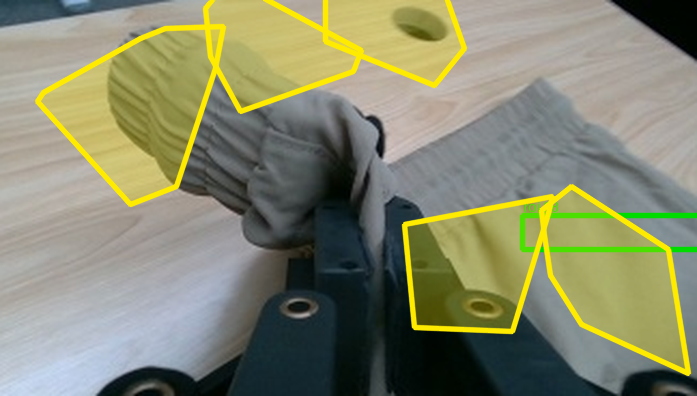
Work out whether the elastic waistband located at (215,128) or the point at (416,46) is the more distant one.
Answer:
the point at (416,46)
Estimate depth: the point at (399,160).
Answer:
297 mm
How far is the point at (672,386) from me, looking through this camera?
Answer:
60 mm
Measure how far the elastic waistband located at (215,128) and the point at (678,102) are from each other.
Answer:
445 mm
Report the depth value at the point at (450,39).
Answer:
401 mm
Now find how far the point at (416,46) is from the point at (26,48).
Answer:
278 mm
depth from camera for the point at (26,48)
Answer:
282 mm
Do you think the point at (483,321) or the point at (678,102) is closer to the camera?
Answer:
the point at (483,321)
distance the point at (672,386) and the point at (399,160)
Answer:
242 mm
